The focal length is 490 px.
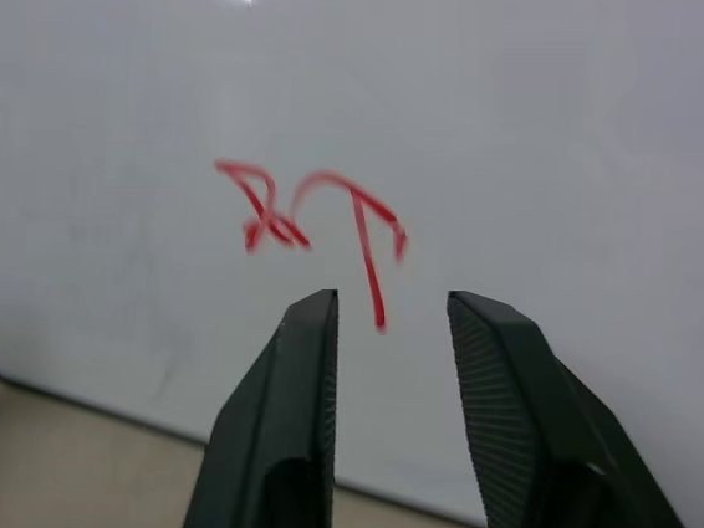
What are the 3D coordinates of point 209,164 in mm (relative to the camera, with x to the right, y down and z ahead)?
(-41, -29, 140)

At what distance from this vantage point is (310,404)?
0.065 meters

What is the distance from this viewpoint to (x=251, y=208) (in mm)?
142

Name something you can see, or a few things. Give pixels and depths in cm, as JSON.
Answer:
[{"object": "red scribble", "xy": [299, 234], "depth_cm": 14.1}]

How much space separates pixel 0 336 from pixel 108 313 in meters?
0.068

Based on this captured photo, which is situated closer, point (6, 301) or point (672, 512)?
point (672, 512)

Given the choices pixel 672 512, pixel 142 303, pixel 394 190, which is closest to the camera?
pixel 672 512

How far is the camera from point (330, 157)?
0.423 ft

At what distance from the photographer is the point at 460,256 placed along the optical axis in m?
0.129

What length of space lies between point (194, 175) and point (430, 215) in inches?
2.74

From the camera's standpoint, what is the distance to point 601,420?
0.209 ft

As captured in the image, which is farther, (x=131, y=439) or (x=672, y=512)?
(x=131, y=439)

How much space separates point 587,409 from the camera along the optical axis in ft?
0.212

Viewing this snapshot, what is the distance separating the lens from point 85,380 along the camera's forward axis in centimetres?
19.7

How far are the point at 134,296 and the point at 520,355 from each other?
0.140 metres

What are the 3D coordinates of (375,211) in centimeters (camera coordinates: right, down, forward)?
(0.6, -1.4, 13.2)

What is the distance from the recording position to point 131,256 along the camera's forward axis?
6.37 inches
